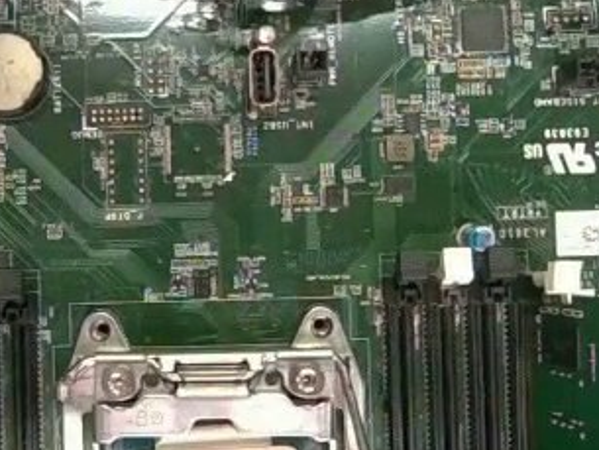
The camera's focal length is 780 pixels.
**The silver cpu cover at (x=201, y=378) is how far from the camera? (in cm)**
19.1 cm

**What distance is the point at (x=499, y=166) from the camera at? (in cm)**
20.8 cm

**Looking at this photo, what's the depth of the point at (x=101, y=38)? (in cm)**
19.6 cm

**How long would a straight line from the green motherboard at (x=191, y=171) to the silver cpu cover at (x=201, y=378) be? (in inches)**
2.0 in

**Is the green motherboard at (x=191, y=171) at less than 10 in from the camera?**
yes

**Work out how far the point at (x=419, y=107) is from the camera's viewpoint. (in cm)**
20.6 cm

